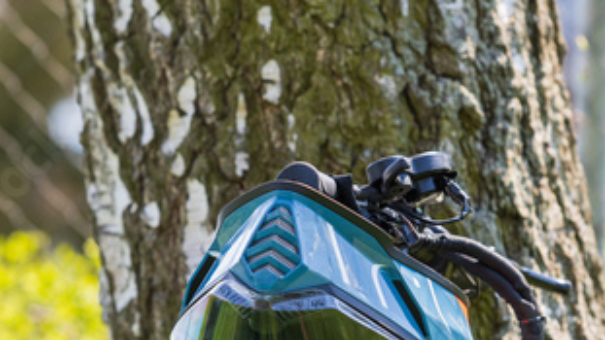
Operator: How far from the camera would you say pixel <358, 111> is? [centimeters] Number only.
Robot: 157
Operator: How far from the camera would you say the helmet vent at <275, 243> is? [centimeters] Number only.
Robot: 115
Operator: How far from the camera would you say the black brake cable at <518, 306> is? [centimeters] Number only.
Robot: 124
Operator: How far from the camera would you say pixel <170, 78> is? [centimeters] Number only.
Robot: 166
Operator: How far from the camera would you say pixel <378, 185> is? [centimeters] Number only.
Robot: 125
